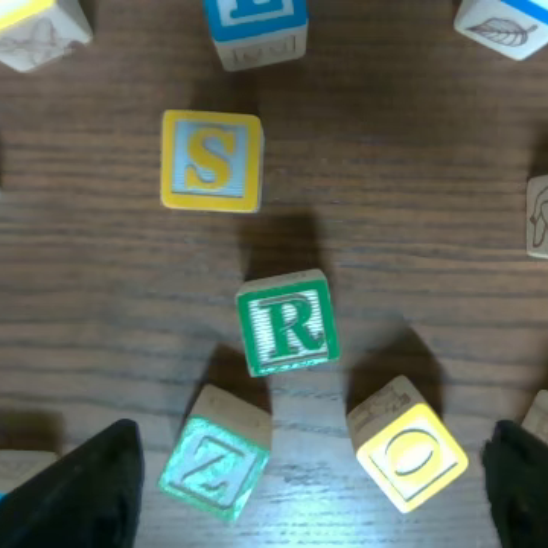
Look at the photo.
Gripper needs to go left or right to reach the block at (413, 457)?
I'd say right.
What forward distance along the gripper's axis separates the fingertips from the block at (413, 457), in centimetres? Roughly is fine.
5 centimetres ahead.
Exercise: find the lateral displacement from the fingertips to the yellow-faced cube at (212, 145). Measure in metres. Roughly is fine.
My estimate is 0.03 metres to the left.
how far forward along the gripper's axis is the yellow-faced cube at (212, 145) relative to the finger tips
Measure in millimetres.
About 84 millimetres, forward only.
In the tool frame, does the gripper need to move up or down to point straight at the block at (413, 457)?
Move down.
